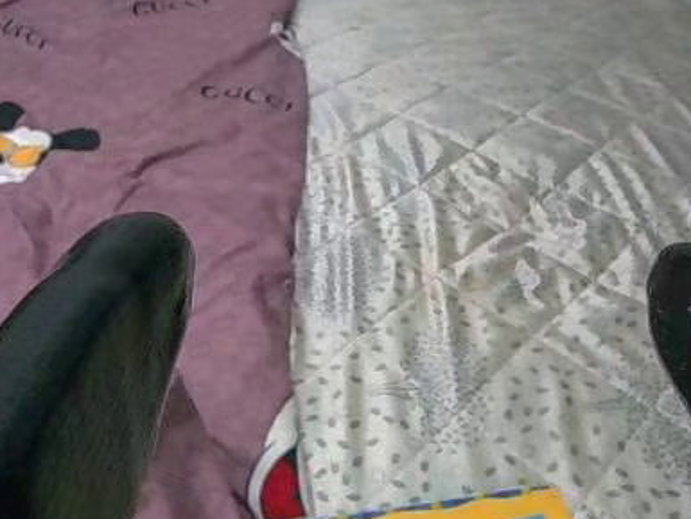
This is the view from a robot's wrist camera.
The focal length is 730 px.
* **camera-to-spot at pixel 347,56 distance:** 896 millimetres
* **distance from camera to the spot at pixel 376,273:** 610 millimetres
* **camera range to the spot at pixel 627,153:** 755 millimetres
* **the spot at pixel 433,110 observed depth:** 807 millimetres
